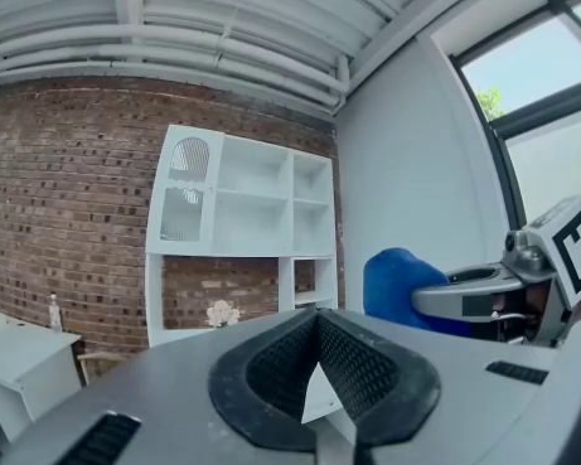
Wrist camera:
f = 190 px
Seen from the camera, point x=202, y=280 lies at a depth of 43.9 inches.
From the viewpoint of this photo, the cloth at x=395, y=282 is 6.8 inches away.
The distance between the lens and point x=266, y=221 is 48.5 inches.
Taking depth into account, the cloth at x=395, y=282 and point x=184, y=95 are 67.9 inches apart.
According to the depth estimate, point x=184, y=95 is 45.4 inches from the camera.
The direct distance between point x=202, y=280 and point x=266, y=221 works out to 21.4 inches.
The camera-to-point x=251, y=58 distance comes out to 38.3 inches.
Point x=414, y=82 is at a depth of 34.9 inches.
